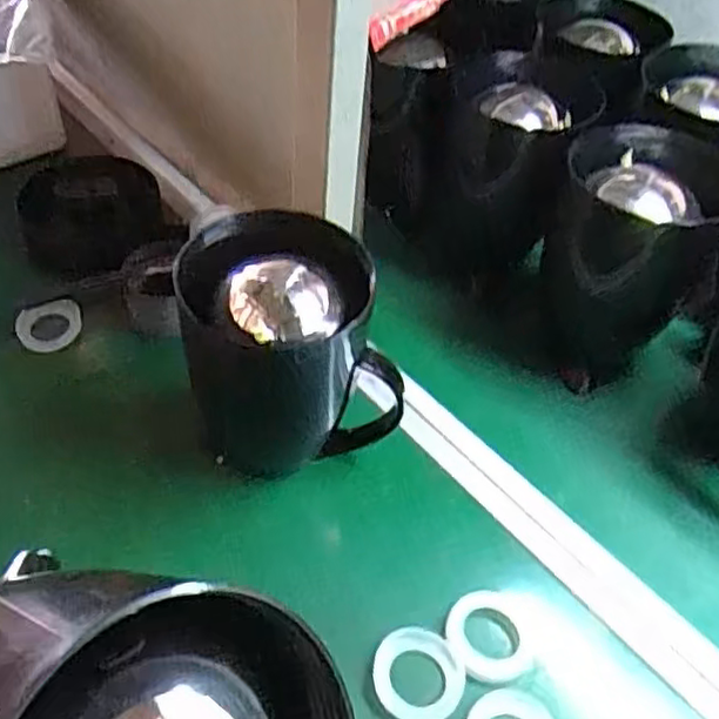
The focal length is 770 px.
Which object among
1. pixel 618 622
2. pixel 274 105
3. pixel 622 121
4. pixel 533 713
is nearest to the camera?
pixel 533 713

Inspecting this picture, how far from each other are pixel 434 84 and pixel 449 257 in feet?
0.545

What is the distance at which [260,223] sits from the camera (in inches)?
21.02

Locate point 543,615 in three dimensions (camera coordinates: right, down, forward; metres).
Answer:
(0.131, 0.185, 0.577)

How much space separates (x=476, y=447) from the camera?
2.046 feet

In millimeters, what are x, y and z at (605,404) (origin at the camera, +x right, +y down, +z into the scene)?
(216, 39, 705)

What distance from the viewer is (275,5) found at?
2.232 ft

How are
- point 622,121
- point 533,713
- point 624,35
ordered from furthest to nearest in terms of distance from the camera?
point 624,35 → point 622,121 → point 533,713

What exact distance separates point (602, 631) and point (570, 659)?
0.099 feet

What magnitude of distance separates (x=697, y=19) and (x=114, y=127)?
0.678m

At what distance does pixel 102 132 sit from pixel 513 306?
569 mm

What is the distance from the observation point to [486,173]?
75.0 cm

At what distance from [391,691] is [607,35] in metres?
0.660

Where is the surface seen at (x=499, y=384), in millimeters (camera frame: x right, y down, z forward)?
(128, 23, 730)

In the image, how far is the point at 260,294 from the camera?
1.679 ft

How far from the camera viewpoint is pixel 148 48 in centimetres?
85.2

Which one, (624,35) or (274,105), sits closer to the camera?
(624,35)

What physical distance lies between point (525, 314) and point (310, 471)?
0.247m

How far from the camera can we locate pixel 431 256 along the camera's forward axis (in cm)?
78.0

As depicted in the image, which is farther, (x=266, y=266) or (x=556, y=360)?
(x=556, y=360)

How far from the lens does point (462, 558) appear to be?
0.605 meters

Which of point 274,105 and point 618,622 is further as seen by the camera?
point 274,105

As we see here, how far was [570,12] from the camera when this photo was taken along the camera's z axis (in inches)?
32.44
